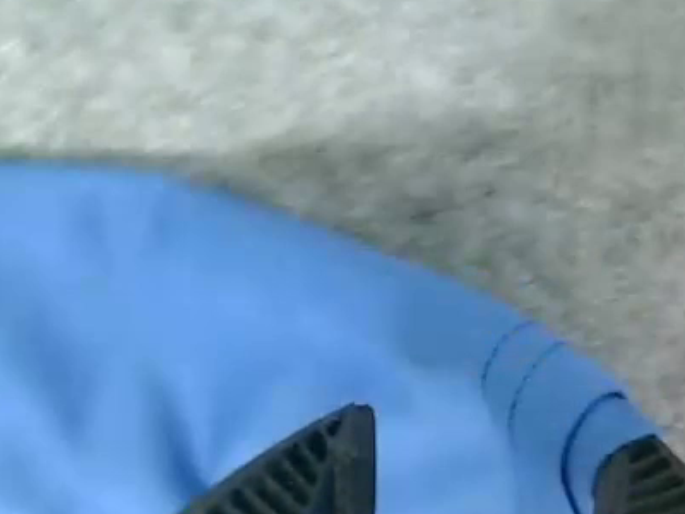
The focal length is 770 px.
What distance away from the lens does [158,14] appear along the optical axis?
196 mm

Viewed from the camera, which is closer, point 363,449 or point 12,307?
point 363,449

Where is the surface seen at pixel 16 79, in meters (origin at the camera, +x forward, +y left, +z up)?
(0.202, 0.079, 0.043)

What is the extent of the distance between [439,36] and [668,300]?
91 mm

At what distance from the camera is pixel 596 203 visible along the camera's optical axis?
0.20 m

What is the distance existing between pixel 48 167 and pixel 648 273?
0.504 ft

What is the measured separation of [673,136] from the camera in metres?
0.19

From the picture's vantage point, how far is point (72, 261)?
19.7 centimetres

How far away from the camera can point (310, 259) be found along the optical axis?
7.46 inches

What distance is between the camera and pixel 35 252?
0.20 meters

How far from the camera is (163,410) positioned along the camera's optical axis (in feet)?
0.66

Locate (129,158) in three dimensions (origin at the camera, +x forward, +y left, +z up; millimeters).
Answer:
(202, 53, 24)

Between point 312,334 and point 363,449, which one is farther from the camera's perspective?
point 312,334

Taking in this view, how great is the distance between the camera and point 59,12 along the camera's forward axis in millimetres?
198

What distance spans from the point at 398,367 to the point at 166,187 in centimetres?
7.1

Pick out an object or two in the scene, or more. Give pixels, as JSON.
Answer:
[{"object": "sleeve hem", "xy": [547, 389]}]

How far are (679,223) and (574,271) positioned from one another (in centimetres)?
2.9

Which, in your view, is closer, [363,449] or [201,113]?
[363,449]
